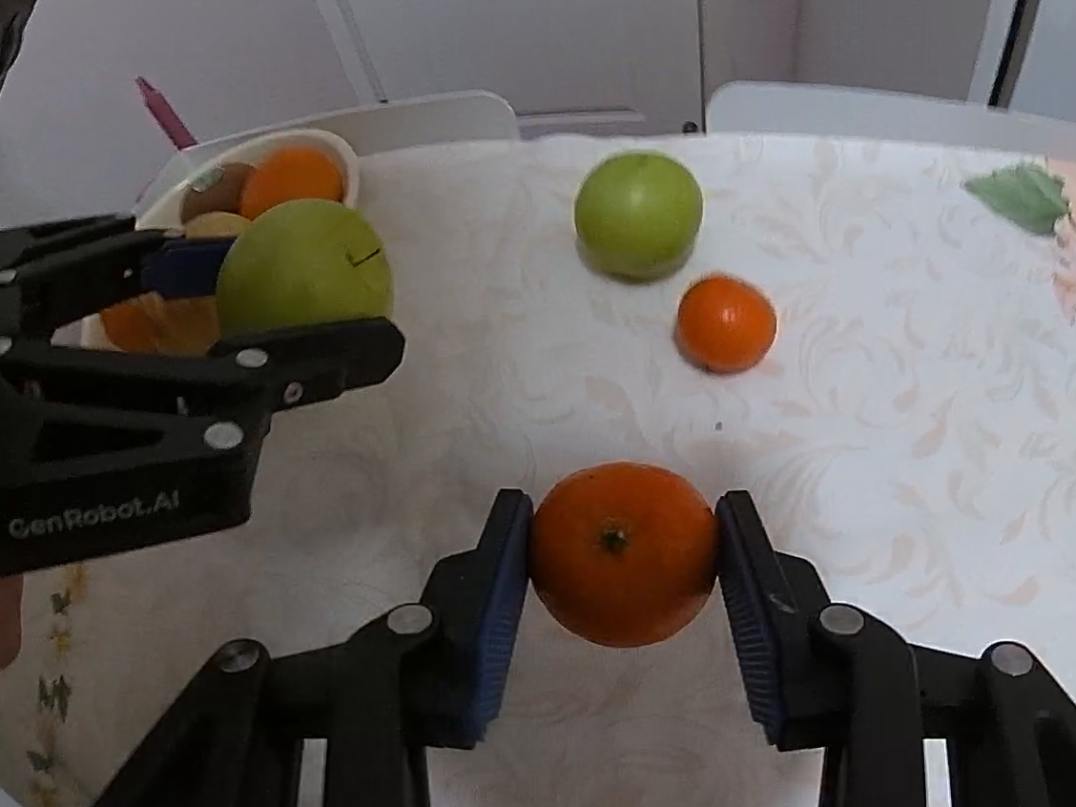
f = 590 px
width across the small orange near 725,323 ... 3.5 cm.
the small orange near 725,323 depth estimate ... 19.7 cm.
